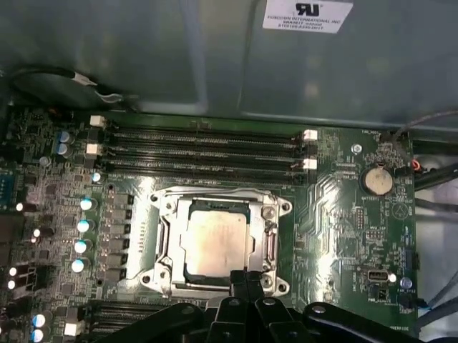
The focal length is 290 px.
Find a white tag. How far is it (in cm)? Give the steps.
Position in the image: (315, 16)
Edge pixels: (266, 12), (345, 18)
Span in pixels = √((345 − 266)² + (18 − 12)²) = 79 px
Actual span ≈ 2.9 cm
Distance = focal length × actual span ÷ span in pixels = 290 × 2.9 ÷ 79 = 10.6 cm
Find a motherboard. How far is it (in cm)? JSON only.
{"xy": [132, 212], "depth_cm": 20.0}
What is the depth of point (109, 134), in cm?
19.9
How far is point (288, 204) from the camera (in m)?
0.20
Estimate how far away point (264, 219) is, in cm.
19.6
